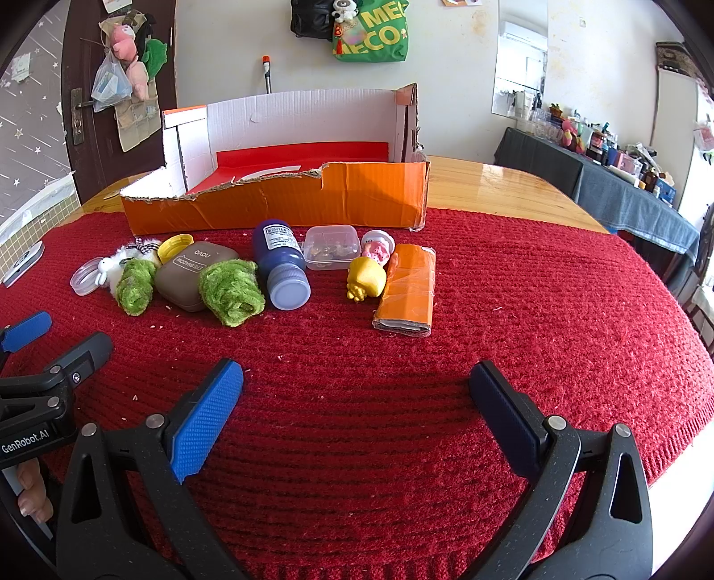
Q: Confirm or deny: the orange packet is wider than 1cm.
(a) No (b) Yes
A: b
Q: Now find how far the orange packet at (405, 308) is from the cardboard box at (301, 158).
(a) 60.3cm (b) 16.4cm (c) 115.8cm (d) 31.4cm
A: d
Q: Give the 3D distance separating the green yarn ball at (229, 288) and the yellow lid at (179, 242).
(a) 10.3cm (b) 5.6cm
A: a
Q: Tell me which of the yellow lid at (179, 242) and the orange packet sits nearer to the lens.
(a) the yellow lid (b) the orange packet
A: b
